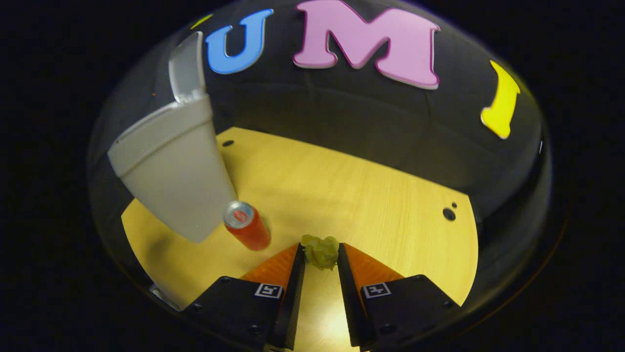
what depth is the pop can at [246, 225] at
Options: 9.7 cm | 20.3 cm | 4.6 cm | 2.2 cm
20.3 cm

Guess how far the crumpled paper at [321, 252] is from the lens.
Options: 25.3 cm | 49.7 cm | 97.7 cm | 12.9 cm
12.9 cm

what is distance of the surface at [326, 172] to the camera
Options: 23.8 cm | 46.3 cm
46.3 cm

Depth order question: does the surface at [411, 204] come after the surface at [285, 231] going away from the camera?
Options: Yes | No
Yes

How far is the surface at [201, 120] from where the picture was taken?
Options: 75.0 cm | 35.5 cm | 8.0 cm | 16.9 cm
16.9 cm

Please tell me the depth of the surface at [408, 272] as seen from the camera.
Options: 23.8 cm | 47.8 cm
23.8 cm

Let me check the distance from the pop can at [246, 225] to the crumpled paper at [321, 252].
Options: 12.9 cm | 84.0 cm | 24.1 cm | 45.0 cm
12.9 cm

